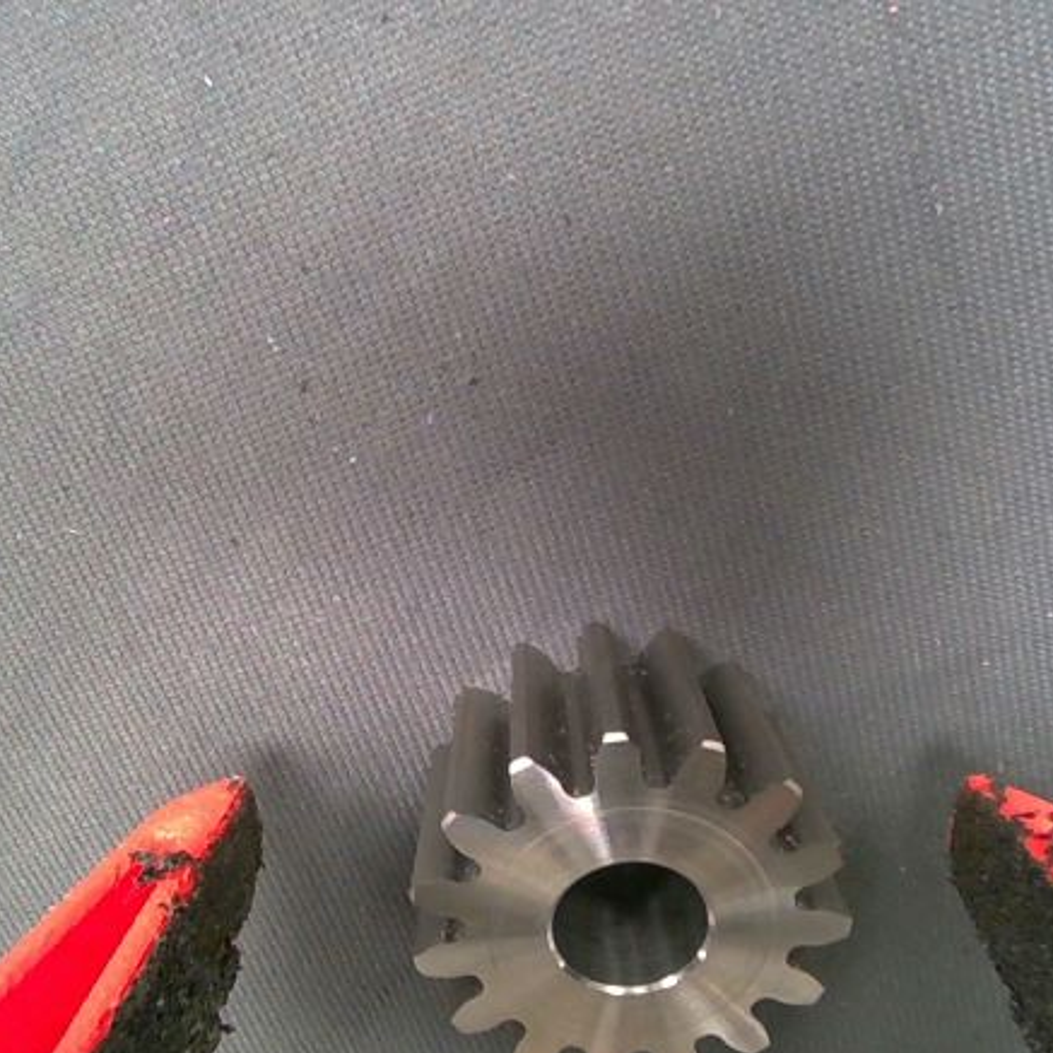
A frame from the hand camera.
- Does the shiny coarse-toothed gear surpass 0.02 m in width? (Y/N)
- Y
